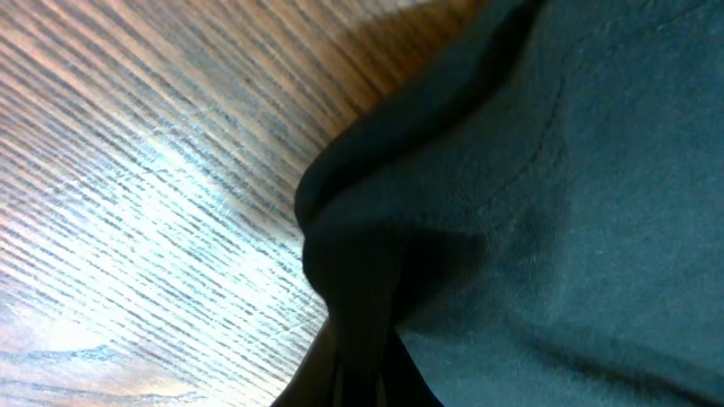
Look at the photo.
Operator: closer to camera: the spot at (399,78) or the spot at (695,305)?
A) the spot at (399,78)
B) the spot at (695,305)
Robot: A
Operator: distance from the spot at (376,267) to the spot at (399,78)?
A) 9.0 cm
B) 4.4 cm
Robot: B
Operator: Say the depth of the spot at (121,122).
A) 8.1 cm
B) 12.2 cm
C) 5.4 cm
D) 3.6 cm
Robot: A
